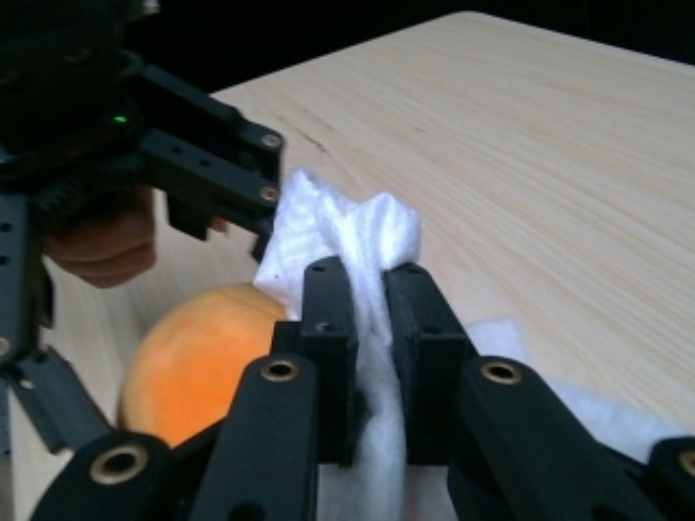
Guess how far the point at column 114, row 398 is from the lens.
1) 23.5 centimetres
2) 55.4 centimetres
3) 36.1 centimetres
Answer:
1)
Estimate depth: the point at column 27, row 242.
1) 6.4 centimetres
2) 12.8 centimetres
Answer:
2)
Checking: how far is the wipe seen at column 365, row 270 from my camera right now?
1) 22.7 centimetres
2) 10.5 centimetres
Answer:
2)
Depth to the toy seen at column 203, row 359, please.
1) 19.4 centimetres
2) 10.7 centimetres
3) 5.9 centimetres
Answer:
2)
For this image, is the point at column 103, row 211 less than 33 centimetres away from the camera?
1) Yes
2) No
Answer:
1)
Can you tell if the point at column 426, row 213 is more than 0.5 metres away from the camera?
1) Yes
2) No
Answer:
2)
